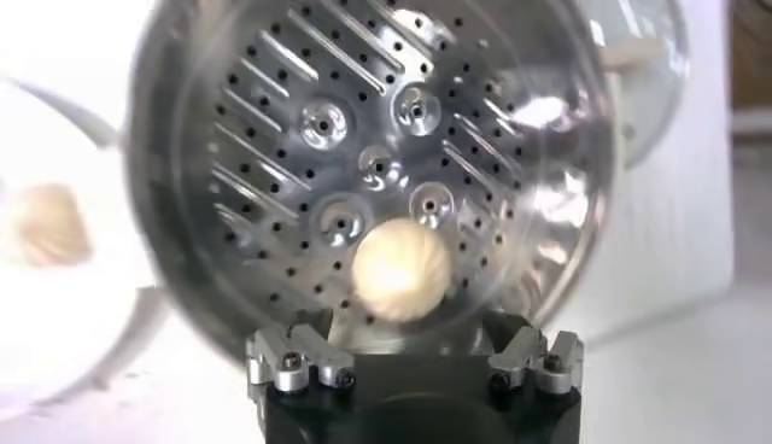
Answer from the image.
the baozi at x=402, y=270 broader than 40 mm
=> Yes.
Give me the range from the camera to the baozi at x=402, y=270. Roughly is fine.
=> Maybe 28 cm.
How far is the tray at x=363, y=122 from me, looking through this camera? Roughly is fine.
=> Roughly 30 cm.
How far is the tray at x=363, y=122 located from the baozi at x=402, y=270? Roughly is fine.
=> Straight line: 11 cm.
